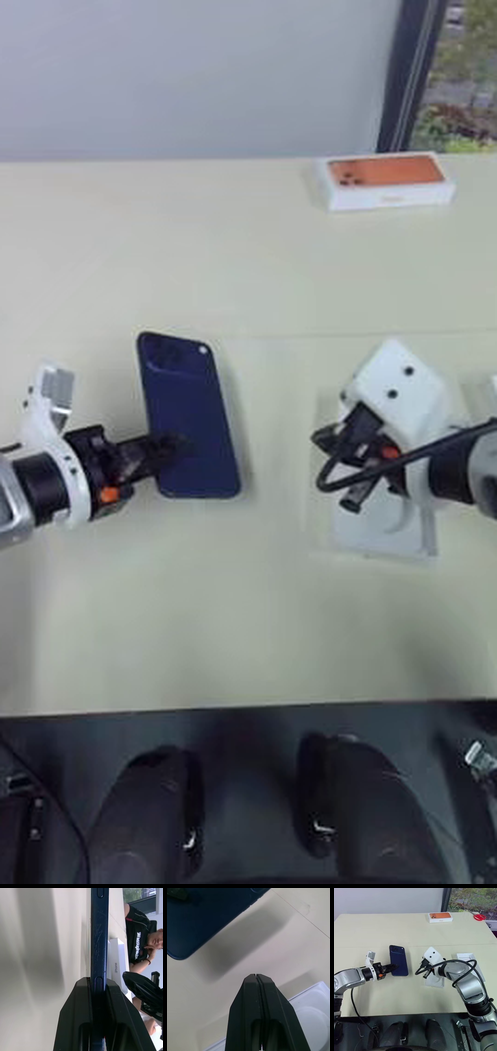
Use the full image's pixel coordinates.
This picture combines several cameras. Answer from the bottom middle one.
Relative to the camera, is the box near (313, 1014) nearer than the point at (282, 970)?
Yes
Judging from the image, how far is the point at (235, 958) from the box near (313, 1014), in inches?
4.6 in
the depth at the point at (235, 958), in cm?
18.4 cm
